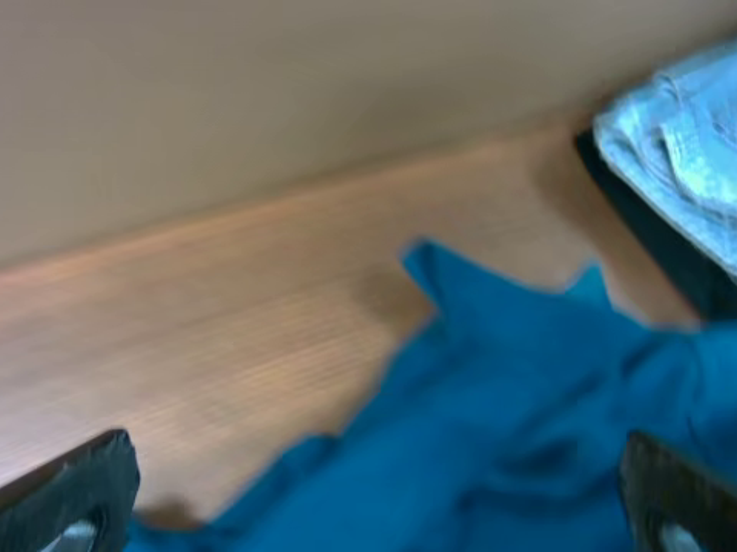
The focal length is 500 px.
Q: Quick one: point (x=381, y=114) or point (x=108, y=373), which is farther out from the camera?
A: Point (x=381, y=114)
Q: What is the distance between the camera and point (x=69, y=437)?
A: 31.3 cm
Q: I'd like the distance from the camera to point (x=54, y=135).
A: 28.8 cm
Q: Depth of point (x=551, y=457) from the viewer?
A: 31.1 cm
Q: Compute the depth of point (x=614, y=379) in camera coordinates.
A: 32.9 cm
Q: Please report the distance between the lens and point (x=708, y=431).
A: 31.5 cm
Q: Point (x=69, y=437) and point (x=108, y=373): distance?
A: 4.4 cm
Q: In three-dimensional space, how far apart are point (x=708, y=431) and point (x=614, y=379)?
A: 6.6 cm
